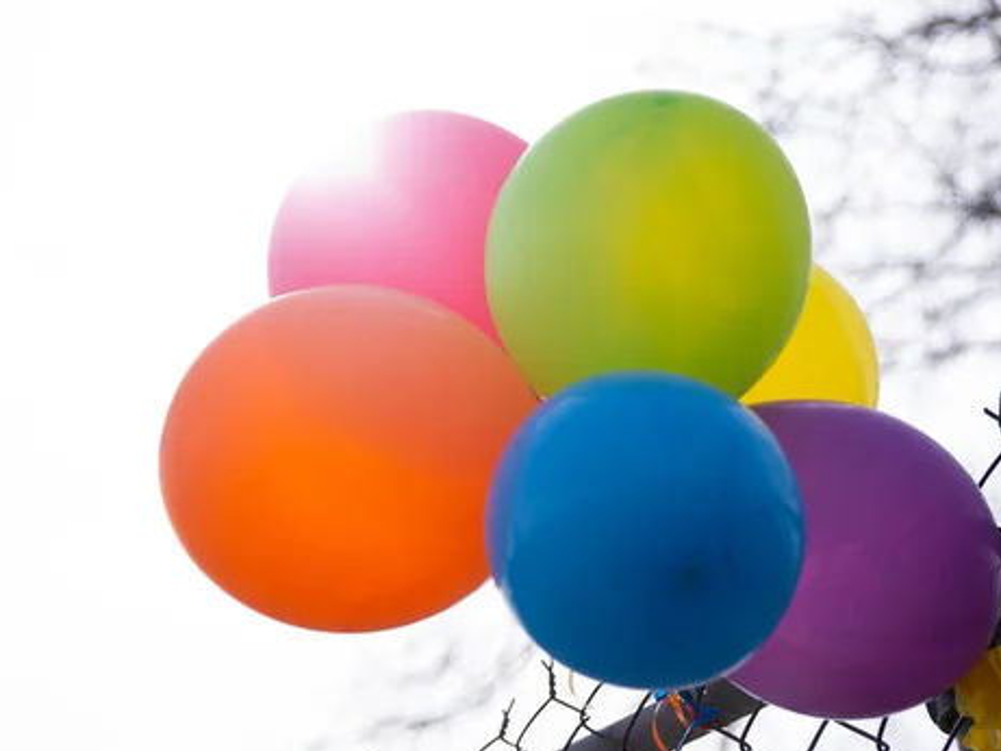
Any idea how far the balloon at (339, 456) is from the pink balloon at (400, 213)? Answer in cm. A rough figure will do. 33 cm
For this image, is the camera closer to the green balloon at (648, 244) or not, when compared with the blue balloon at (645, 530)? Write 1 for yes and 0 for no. 0
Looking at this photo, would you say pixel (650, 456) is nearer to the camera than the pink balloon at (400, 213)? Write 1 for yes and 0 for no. 1
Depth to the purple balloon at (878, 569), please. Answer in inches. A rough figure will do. 44 in
